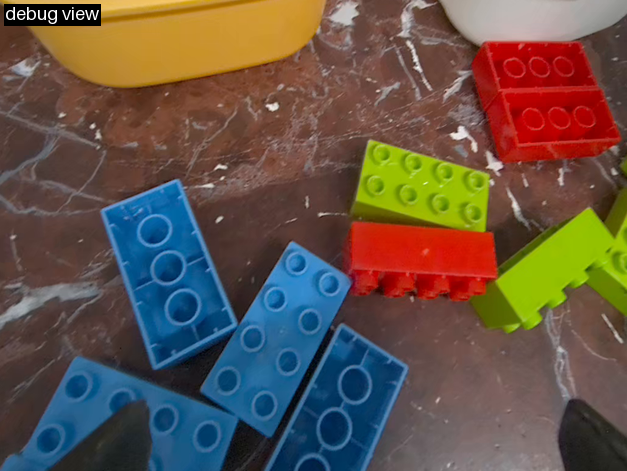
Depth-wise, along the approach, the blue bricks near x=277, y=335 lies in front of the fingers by 6.2 cm.
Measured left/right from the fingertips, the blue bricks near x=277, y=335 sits 2.9 cm to the left.
